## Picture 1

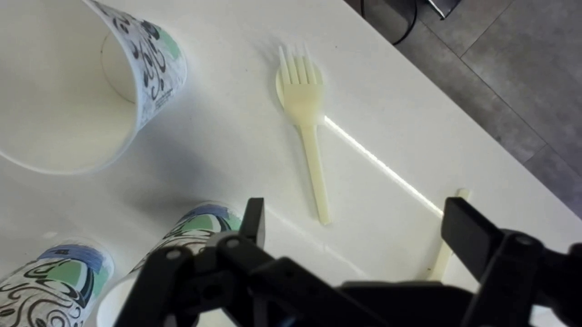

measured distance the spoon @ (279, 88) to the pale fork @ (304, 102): 0.022 metres
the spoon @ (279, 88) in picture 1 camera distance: 0.258 metres
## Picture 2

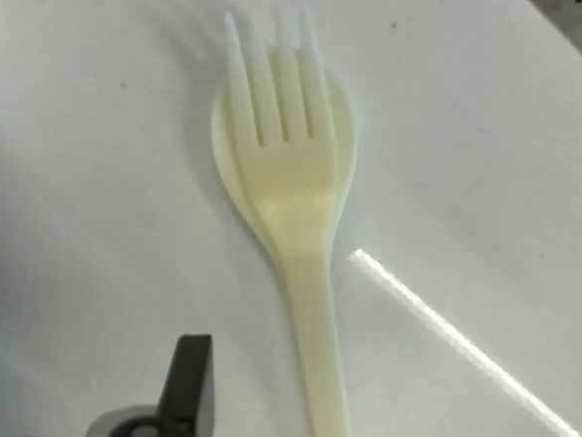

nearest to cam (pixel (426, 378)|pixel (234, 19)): pixel (234, 19)
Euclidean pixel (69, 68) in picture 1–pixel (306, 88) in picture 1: 0.161 metres
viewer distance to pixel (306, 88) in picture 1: 0.256 metres
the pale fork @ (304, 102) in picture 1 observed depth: 0.259 metres
